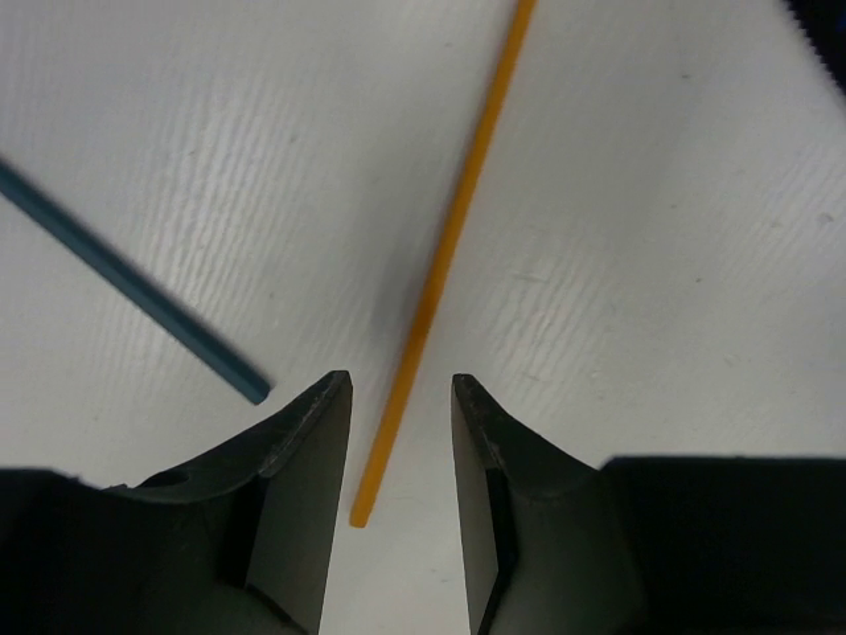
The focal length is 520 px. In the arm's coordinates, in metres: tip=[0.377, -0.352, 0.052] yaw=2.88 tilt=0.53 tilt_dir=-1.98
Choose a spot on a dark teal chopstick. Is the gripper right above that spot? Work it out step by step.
Dark teal chopstick: pixel (31, 201)
Where the gripper would land: (395, 351)
Error right in the image: about -0.102 m
Error up in the image: about 0.050 m
Image right, in the arm's axes = (cos(yaw), sin(yaw)) = (cos(2.88), sin(2.88)) = (-0.966, 0.259)
Image up, in the arm's axes = (-sin(yaw), cos(yaw)) = (-0.259, -0.966)
Move = error right * image right + error up * image up = -0.102 * (-0.966, 0.259) + 0.050 * (-0.259, -0.966) = (0.086, -0.075) m
New position = tip + move = (0.377, -0.352) + (0.086, -0.075) = (0.463, -0.427) m
Length of the move = sqrt(0.086^2 + (-0.075)^2) = 0.114 m
Lined up (within 0.02 m)? 0.114 >= 0.02, so no
